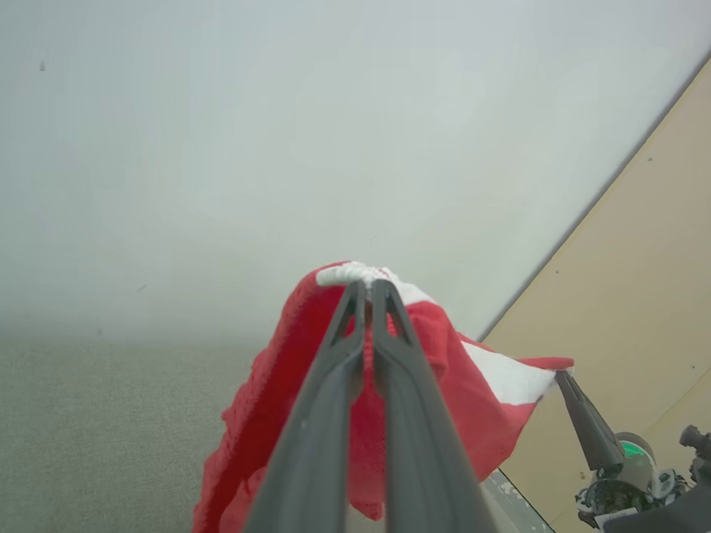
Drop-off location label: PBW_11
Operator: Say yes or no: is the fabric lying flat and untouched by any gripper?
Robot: No, the fabric is being held up by grippers.
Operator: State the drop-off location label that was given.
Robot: The drop-off location label is PBW_11.
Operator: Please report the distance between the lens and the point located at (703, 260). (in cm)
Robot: about 84.5 cm
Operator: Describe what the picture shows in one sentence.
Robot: A gripper in the foreground holds up a piece of red and white fabric in front of a pale surface, while another robotic gripper at the right pinches the fabric's corner.
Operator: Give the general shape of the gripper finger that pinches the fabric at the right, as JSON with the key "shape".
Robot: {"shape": "tapered"}
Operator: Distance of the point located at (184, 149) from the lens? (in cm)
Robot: about 51.2 cm
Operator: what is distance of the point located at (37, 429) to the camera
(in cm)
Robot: about 31.7 cm
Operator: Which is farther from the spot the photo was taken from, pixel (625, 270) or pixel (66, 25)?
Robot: pixel (625, 270)
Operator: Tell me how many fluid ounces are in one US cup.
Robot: There are 8 US fluid ounces in one US cup.
